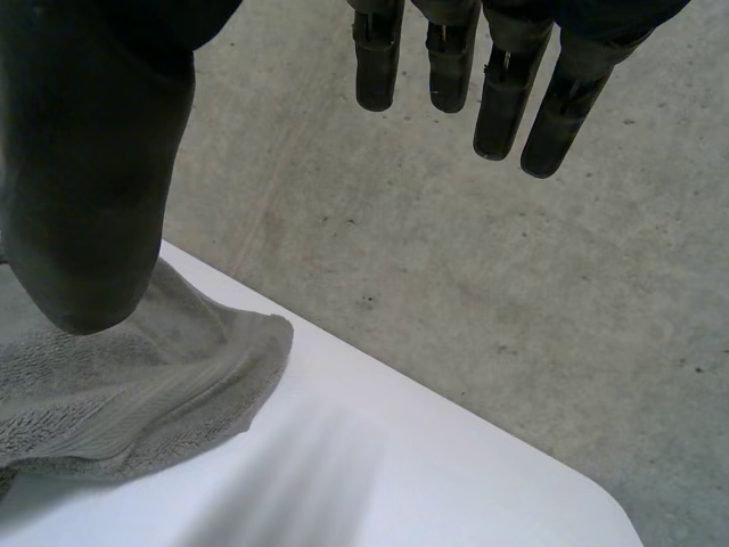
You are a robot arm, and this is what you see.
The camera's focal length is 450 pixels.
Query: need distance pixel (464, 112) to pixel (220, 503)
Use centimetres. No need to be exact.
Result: 53
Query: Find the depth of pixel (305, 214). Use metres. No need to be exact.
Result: 0.67
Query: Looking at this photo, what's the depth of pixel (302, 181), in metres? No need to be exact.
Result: 0.66
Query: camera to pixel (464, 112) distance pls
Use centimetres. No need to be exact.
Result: 60
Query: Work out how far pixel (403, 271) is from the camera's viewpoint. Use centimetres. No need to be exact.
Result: 65
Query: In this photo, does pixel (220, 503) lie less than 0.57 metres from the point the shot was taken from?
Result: Yep.
